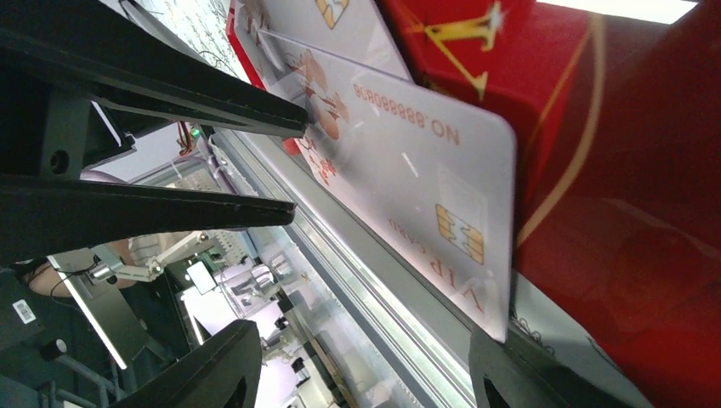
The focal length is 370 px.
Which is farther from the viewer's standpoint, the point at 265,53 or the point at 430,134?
the point at 265,53

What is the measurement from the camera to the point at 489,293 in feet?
0.223

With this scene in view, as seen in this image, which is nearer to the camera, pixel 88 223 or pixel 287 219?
pixel 88 223

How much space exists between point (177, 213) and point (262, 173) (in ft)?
0.487

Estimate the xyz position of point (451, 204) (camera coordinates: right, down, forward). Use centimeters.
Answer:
(1.5, 0.0, 6.3)

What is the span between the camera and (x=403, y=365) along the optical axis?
0.163 metres

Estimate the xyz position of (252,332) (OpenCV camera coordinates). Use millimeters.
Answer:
(-27, 30, 88)

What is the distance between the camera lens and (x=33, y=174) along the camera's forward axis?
4.10 inches

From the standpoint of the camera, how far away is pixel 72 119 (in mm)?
115

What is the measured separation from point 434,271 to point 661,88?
61mm

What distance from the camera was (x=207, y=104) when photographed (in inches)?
3.28

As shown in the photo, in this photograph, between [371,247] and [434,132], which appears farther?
[371,247]

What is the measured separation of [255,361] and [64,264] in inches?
37.50

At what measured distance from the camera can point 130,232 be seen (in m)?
0.078

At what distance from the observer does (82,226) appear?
0.073 m

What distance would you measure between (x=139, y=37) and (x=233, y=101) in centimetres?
2.2

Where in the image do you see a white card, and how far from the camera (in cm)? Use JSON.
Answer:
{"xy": [408, 187], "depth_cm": 7.3}

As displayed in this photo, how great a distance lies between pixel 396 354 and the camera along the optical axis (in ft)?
0.538
